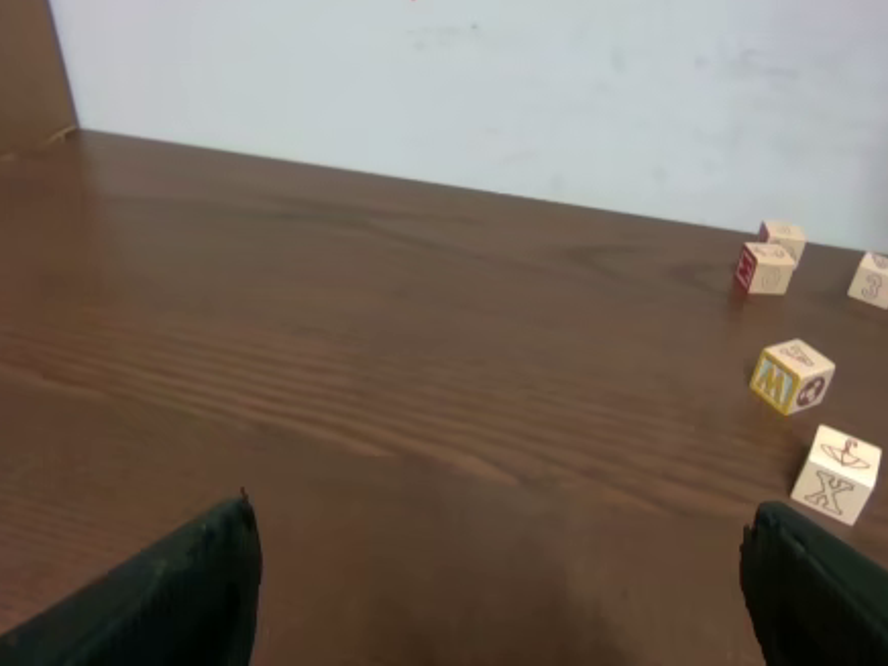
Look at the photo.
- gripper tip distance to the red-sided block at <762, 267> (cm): 44
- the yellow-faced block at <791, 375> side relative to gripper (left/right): right
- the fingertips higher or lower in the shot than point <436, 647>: higher
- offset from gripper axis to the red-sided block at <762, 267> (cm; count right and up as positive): (19, -12)
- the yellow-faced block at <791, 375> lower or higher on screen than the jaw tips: higher
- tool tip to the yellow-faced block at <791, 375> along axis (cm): 25
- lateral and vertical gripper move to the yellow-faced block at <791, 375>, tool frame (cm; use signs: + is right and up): (16, -13)
